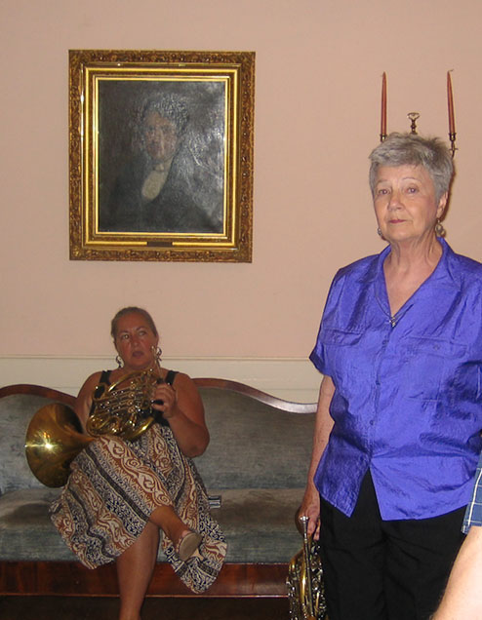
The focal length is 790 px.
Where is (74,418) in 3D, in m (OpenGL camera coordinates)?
(-0.67, -0.44, -3.16)

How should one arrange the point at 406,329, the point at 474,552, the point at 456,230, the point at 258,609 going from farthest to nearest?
the point at 456,230
the point at 258,609
the point at 406,329
the point at 474,552

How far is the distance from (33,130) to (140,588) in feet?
6.83

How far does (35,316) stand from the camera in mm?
3662

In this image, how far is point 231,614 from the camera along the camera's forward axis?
9.85ft

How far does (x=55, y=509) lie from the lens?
116 inches

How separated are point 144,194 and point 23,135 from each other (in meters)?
0.62

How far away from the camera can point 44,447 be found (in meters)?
3.07

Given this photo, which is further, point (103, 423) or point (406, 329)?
point (103, 423)

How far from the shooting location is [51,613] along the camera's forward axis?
3.00 m

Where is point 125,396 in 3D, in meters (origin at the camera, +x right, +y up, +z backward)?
(-0.45, -0.34, -3.07)

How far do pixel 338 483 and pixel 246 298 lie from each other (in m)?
1.89

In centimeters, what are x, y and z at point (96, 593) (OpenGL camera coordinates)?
(-53, -105, -291)

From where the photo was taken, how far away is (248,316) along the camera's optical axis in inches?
144

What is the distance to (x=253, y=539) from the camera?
2850 millimetres

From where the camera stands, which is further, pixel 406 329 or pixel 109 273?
pixel 109 273

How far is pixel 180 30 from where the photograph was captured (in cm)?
353

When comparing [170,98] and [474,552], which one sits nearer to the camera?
[474,552]

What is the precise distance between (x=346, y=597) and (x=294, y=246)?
2.04 metres

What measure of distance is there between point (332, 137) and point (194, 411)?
1.40 metres

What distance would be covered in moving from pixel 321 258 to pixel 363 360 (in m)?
1.86

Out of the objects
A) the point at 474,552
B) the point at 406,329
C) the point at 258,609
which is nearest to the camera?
the point at 474,552

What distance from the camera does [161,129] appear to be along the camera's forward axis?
3.56 metres
